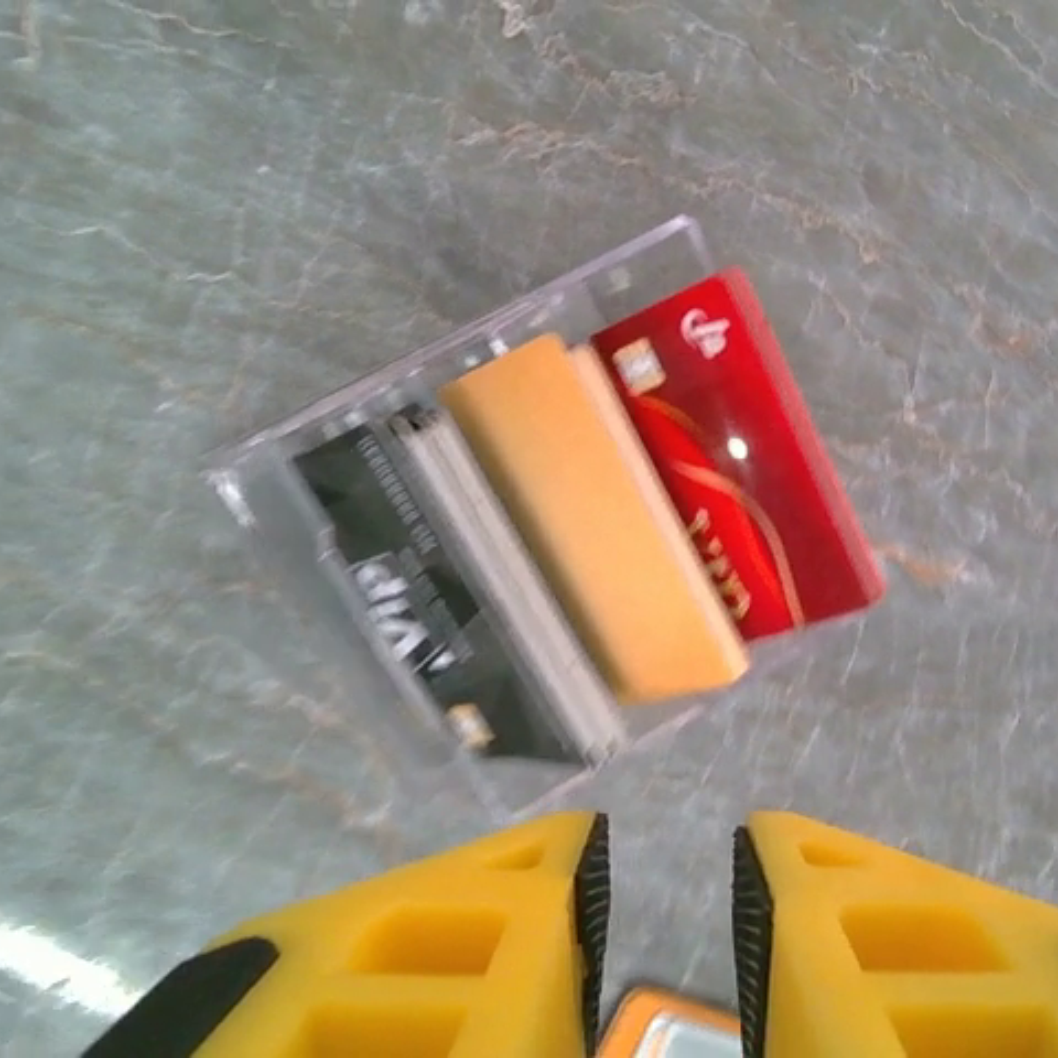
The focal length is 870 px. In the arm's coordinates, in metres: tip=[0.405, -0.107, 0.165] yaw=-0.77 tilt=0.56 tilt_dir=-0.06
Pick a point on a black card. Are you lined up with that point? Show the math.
Black card: at (417, 598)
Spot straight below the gripper: (461, 647)
Offset right in the image ~ -0.008 m
Offset up in the image ~ 0.011 m
Image right, in the arm's axes = (cos(yaw), sin(yaw)) = (cos(-0.77), sin(-0.77)) = (0.718, -0.696)
Image up, in the arm's axes = (-sin(yaw), cos(yaw)) = (0.696, 0.718)
Move = offset right * image right + offset up * image up = -0.008 * (0.718, -0.696) + 0.011 * (0.696, 0.718) = (0.002, 0.013) m
Goal = tip + move = (0.405, -0.107) + (0.002, 0.013) = (0.407, -0.094) m
Distance to move = sqrt(0.002**2 + 0.013**2) = 0.013 m
Lined up (within 0.02 m)? 0.013 < 0.02, so yes
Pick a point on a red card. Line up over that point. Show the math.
Red card: at (737, 472)
Spot straight below the gripper: (461, 647)
Offset right in the image ~ 0.062 m
Offset up in the image ~ 0.038 m
Image right, in the arm's axes = (cos(yaw), sin(yaw)) = (cos(-0.77), sin(-0.77)) = (0.718, -0.696)
Image up, in the arm's axes = (-sin(yaw), cos(yaw)) = (0.696, 0.718)
Move = offset right * image right + offset up * image up = 0.062 * (0.718, -0.696) + 0.038 * (0.696, 0.718) = (0.071, -0.016) m
Goal = tip + move = (0.405, -0.107) + (0.071, -0.016) = (0.476, -0.123) m
Distance to move = sqrt(0.071**2 + (-0.016)**2) = 0.073 m
Lined up before moving (within 0.02 m)? 0.073 >= 0.02, so no
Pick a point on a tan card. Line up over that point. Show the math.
Tan card: at (594, 519)
Spot straight below the gripper: (461, 647)
Offset right in the image ~ 0.030 m
Offset up in the image ~ 0.028 m
Image right, in the arm's axes = (cos(yaw), sin(yaw)) = (cos(-0.77), sin(-0.77)) = (0.718, -0.696)
Image up, in the arm's axes = (-sin(yaw), cos(yaw)) = (0.696, 0.718)
Move = offset right * image right + offset up * image up = 0.030 * (0.718, -0.696) + 0.028 * (0.696, 0.718) = (0.041, -0.001) m
Goal = tip + move = (0.405, -0.107) + (0.041, -0.001) = (0.446, -0.108) m
Distance to move = sqrt(0.041**2 + (-0.001)**2) = 0.041 m
Lined up before moving (within 0.02 m)? 0.041 >= 0.02, so no
